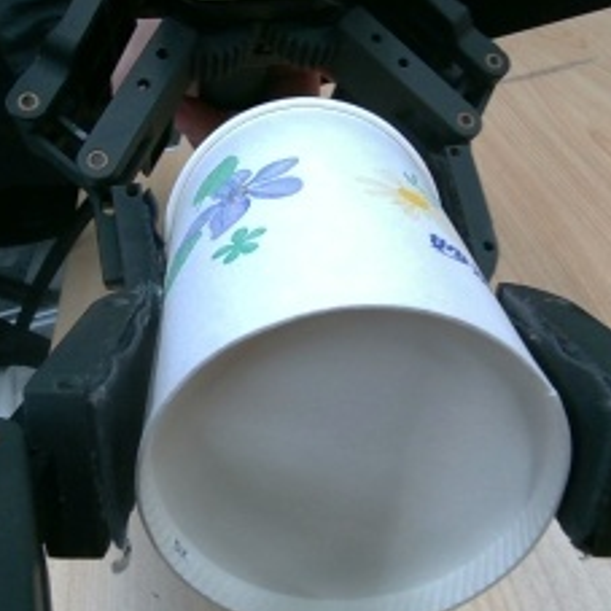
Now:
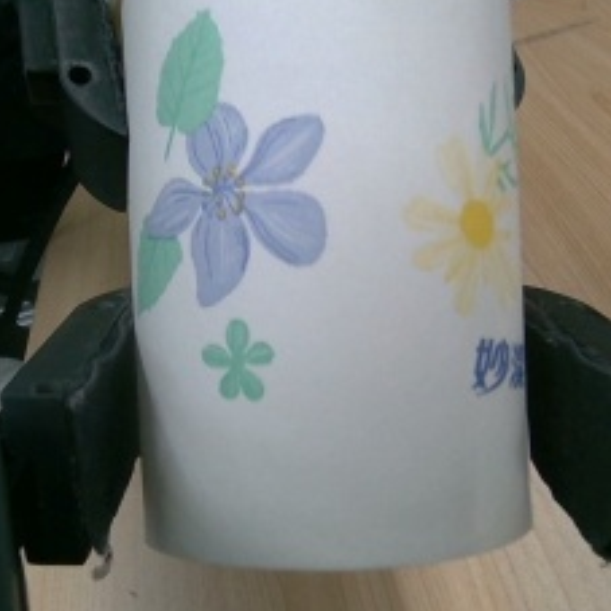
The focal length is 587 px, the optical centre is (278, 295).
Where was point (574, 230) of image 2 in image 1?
[572, 262]
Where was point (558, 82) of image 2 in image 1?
[559, 118]
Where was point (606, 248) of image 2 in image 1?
[601, 281]
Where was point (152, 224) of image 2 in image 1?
moved
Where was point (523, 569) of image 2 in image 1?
[520, 578]
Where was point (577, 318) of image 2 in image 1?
on the gripper
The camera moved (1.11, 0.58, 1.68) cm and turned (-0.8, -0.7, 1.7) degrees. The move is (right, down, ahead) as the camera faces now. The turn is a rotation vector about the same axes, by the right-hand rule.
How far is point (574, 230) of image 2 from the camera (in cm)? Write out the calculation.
Match in image 1: (572, 262)
Lens distortion: small
Corrected for the turn = (572, 262) rotated by (0.8, 0.7, -1.7) degrees = (580, 245)
Disparity in y = 245 - 230 = 15 px
Pixels from centre = 245 - 295 = -50 px
Depth = (focal length * move down - pixels from centre * move ahead) / disparity = (587 * 0.58 - (-50) * 1.68) / 15 = (340.46 - (-84)) / 15 = 424.46 / 15 = 28.3 cm
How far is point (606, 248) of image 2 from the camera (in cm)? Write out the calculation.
Match in image 1: (601, 281)
Lens distortion: small
Corrected for the turn = (601, 281) rotated by (0.8, 0.7, -1.7) degrees = (610, 263)
Disparity in y = 263 - 248 = 15 px
Pixels from centre = 263 - 295 = -32 px
Depth = (focal length * move down - pixels from centre * move ahead) / disparity = (587 * 0.58 - (-32) * 1.68) / 15 = (340.46 - (-53.76)) / 15 = 394.22 / 15 = 26.3 cm
